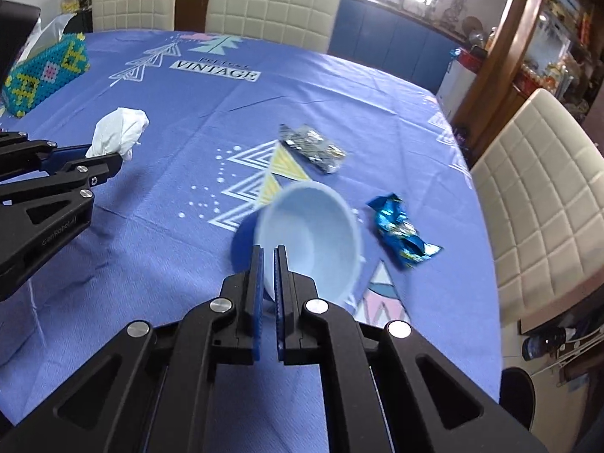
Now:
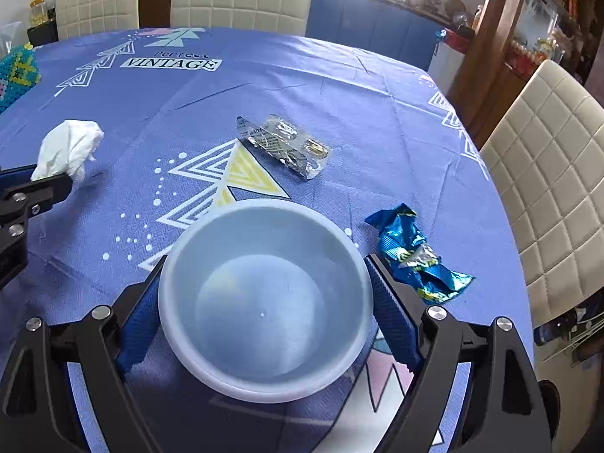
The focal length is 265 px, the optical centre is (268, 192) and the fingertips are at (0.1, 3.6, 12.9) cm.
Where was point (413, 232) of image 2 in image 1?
[398, 212]
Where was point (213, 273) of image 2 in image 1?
[270, 230]
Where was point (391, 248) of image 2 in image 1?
[383, 222]
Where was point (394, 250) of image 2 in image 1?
[385, 224]
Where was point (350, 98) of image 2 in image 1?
[363, 114]
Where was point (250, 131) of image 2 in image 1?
[289, 135]
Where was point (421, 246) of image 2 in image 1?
[403, 222]
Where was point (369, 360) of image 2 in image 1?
[366, 296]
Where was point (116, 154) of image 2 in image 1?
[181, 141]
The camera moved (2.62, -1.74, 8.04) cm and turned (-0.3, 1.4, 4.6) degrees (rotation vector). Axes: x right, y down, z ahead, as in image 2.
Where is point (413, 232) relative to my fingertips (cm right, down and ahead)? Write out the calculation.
In image 1: (398, 212)
Lens distortion: too large to triangulate
Estimated depth ≈ 14.6 cm
Right of the camera ≈ 9.0 cm
Down from the camera ≈ 2.5 cm
From the fingertips = (right, down, depth) - fingertips = (9.0, 2.5, 14.6) - (0.1, 3.6, 12.9) = (8.9, -1.1, 1.7) cm
If I closed now, would that point be between the fingertips? no
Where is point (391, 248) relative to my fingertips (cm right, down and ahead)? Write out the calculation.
In image 1: (383, 222)
Lens distortion: too large to triangulate
Estimated depth ≈ 15.2 cm
Right of the camera ≈ 7.8 cm
Down from the camera ≈ 3.5 cm
From the fingertips = (right, down, depth) - fingertips = (7.8, 3.5, 15.2) - (0.1, 3.6, 12.9) = (7.7, -0.1, 2.3) cm
If I closed now, would that point be between the fingertips? no
